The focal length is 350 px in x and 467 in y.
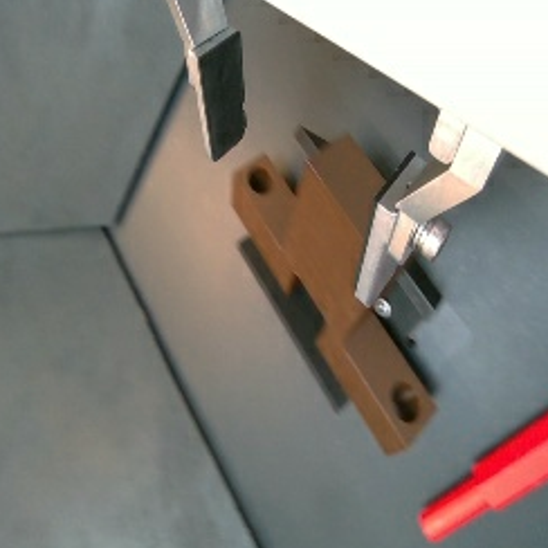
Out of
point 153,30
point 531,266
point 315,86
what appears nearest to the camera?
point 531,266

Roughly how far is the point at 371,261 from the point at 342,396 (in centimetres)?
13.8

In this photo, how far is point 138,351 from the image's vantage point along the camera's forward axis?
36.7 centimetres

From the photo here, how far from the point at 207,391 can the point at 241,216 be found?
14.8 centimetres

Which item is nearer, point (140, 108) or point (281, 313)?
point (281, 313)

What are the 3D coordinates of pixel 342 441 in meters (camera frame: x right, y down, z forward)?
(0.055, 0.100, 0.278)

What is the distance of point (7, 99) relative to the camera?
33.4 cm

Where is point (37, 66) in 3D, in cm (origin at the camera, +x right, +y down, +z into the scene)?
(-22.1, -14.6, 32.3)

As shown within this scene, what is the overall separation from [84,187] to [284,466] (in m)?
0.30

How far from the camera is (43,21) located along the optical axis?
309 mm

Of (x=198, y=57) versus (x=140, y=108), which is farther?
(x=140, y=108)

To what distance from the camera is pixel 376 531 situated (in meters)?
0.27

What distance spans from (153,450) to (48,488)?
0.10 meters

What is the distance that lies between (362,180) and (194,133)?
0.21 metres

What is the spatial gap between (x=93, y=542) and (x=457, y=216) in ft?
1.18

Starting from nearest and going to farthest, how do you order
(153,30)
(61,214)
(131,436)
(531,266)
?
(531,266) < (153,30) < (131,436) < (61,214)

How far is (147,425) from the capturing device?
34.4 cm

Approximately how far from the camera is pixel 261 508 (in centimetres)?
32.2

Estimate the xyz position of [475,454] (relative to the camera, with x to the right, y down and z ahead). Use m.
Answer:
(0.133, 0.090, 0.230)

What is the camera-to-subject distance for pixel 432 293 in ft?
0.71

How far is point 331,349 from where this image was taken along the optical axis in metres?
0.23

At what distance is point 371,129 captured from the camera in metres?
0.25

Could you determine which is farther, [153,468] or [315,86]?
[153,468]
